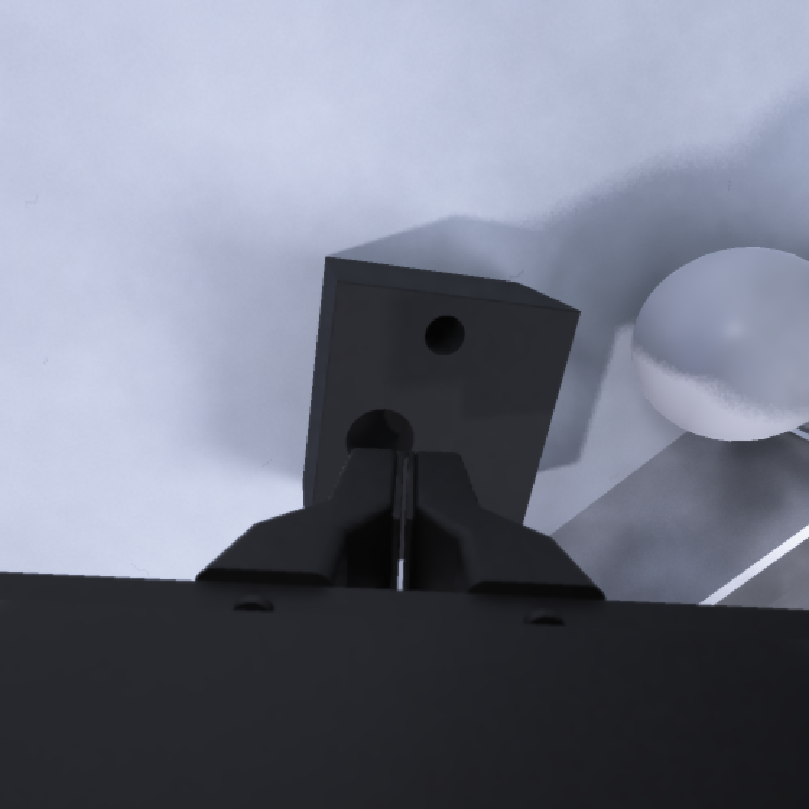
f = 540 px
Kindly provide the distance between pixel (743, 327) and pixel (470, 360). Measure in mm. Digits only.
77
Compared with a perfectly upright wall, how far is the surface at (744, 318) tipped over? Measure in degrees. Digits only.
40
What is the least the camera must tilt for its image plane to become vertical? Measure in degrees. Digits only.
65
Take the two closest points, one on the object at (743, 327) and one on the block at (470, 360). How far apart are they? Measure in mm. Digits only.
35
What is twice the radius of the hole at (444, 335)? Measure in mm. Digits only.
11
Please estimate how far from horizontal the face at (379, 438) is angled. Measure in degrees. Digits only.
1
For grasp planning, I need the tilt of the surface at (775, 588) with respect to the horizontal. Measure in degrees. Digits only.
0
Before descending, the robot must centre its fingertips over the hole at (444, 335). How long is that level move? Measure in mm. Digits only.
29
